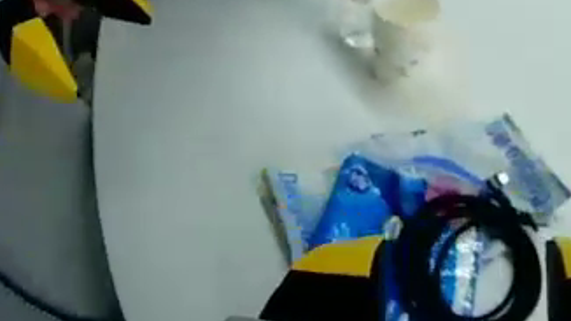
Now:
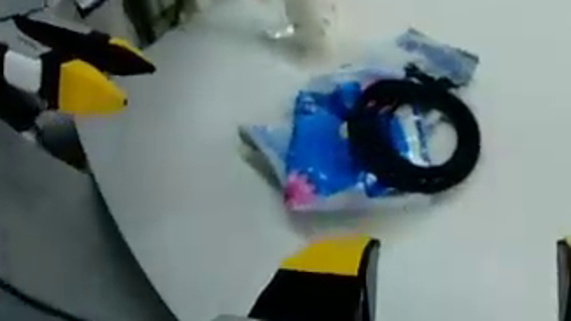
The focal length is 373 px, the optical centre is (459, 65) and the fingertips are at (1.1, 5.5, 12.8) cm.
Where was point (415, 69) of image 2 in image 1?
[499, 187]
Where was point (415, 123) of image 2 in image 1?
[474, 255]
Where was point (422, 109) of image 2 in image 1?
[487, 237]
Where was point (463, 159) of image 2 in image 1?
[508, 315]
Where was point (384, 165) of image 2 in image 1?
[422, 303]
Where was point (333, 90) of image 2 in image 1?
[395, 170]
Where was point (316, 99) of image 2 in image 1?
[369, 171]
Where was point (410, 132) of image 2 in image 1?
[464, 264]
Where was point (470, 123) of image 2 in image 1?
[534, 280]
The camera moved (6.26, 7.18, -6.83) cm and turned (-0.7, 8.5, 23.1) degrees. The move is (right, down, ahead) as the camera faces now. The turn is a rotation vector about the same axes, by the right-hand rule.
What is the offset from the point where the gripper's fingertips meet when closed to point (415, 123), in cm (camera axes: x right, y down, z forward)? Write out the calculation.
In image 1: (474, 255)
Lens distortion: too large to triangulate
Estimated depth ≈ 30.9 cm
Right of the camera = (x − centre x) × depth / focal length = (415 − 459) × 30.9 / 373 = -3.6 cm
Down from the camera = (y − centre y) × depth / focal length = (123 − 65) × 30.9 / 373 = 4.8 cm
From the fingertips = (right, down, depth) − fingertips = (-3.6, 4.8, 30.9) − (1.1, 5.5, 12.8) = (-4.7, -0.7, 18.1) cm
If I closed now, would that point be between the fingertips? no
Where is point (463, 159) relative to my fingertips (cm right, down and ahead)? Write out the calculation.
In image 1: (508, 315)
Lens distortion: too large to triangulate
Estimated depth ≈ 27.8 cm
Right of the camera = (x − centre x) × depth / focal length = (463 − 459) × 27.8 / 373 = 0.3 cm
Down from the camera = (y − centre y) × depth / focal length = (159 − 65) × 27.8 / 373 = 7.0 cm
From the fingertips = (right, down, depth) − fingertips = (0.3, 7.0, 27.8) − (1.1, 5.5, 12.8) = (-0.8, 1.5, 15.0) cm
If I closed now, would that point be between the fingertips? no
